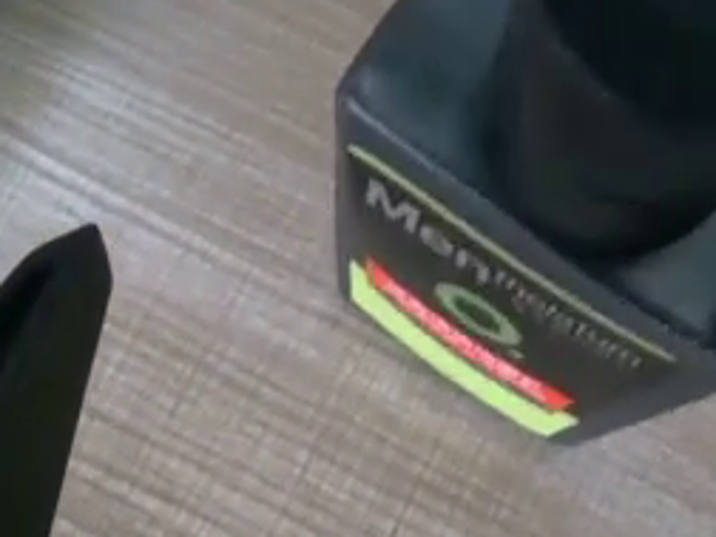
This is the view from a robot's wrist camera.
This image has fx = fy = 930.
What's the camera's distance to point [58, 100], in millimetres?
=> 227 mm
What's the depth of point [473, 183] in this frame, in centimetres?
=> 11 cm
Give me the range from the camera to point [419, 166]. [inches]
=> 5 in
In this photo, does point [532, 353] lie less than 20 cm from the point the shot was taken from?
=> Yes
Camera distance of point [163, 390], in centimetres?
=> 21 cm
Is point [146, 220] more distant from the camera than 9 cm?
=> Yes
